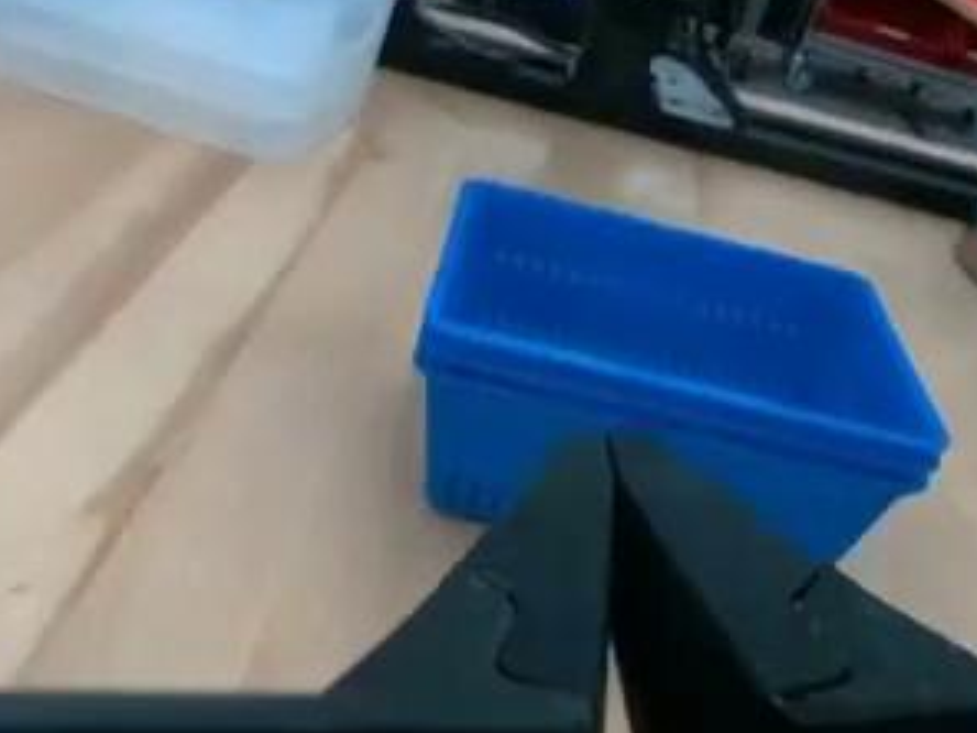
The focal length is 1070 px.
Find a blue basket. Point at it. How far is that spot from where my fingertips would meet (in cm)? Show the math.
Where the fingertips would meet: at (598, 472), depth ~ 10.9 cm
Blue basket: at (618, 321), depth ~ 38.4 cm
Forward = object depth - fingertip depth = 38.4 - 10.9 = 27.5 cm
Right of the fingertips ~ 3.4 cm
Down from the fingertips ~ -0.7 cm
Straight-line distance = sqrt(forward**2 + right**2 + down**2) = sqrt(27.5**2 + 3.4**2 + (-0.7)**2) = 27.7 cm
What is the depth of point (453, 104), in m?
0.66
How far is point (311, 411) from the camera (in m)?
0.35
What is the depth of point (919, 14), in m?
4.00
